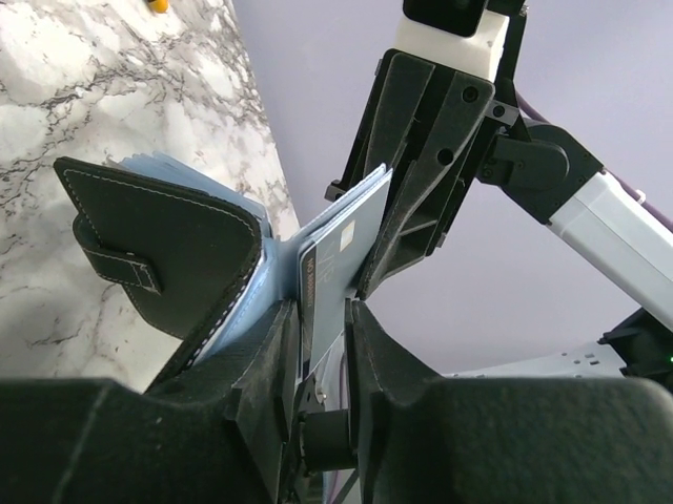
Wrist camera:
How far away along the pointing direction is the card holder at (181,247) from the gripper fingertips? Answer: 1.7 cm
How far does the card holder at (181,247) sit to either side of the jaws? Answer: left 5.0 cm
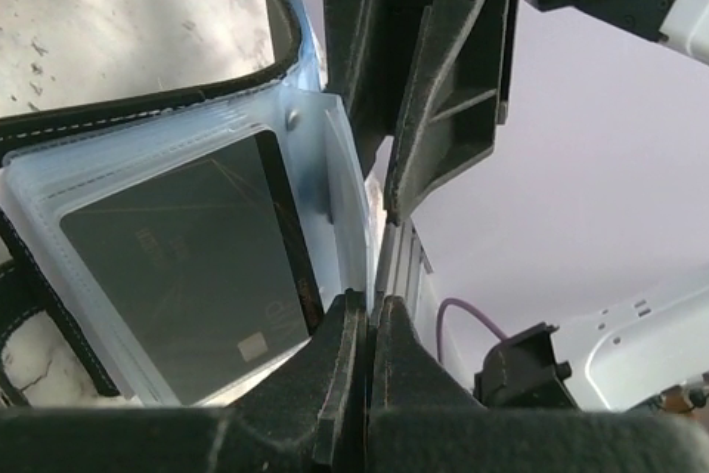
How far away along the pointing direction is the dark card at (195,250) from the gripper fingertips? Answer: 1.7 cm
How far does the black card holder at (15,290) sit to either side of the jaws? Answer: left 10.8 cm
